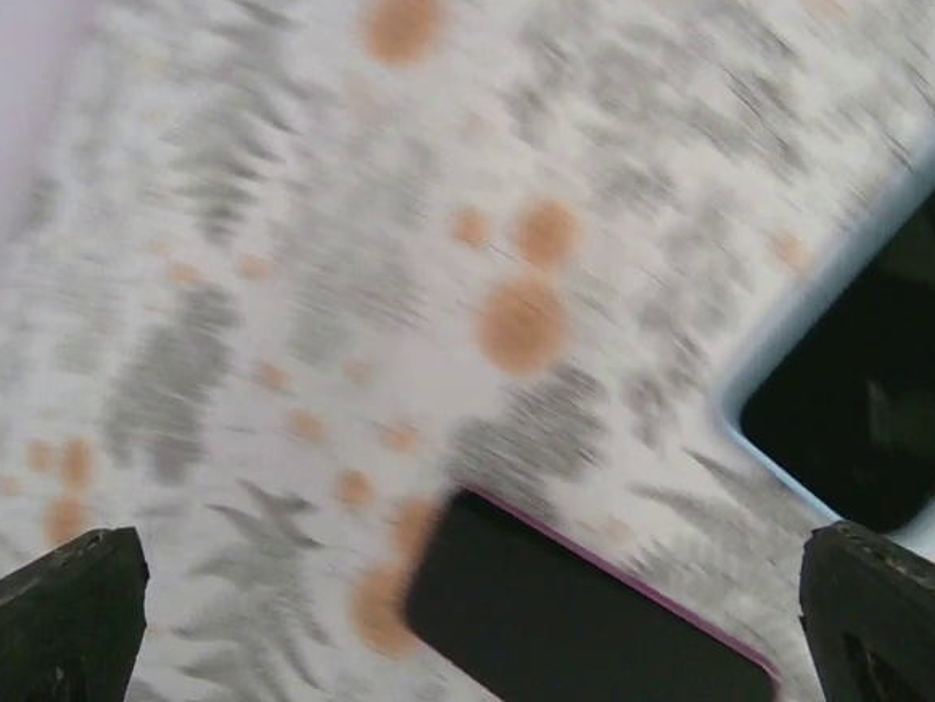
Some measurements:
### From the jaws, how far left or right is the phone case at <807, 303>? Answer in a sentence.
Centering the tool tip on the phone case at <807, 303> calls for a sideways translation of 12.6 centimetres to the right.

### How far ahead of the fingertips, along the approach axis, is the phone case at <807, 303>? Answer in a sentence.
The fingertips would come level with the phone case at <807, 303> after a forward move of 16.4 centimetres.

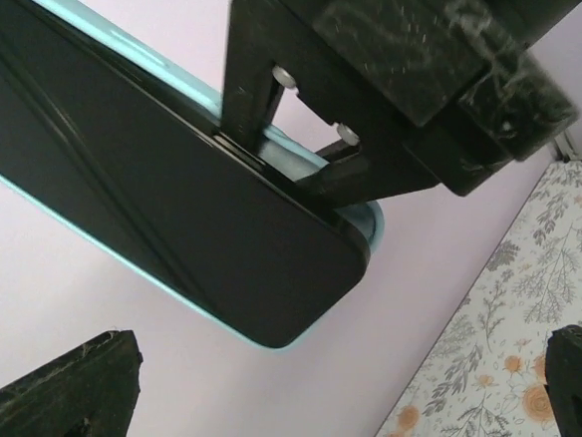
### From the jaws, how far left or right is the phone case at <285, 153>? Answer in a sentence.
Centering the tool tip on the phone case calls for a sideways translation of 1.7 centimetres to the left.

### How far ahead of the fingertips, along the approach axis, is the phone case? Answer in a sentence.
The fingertips would come level with the phone case after a forward move of 5.6 centimetres.

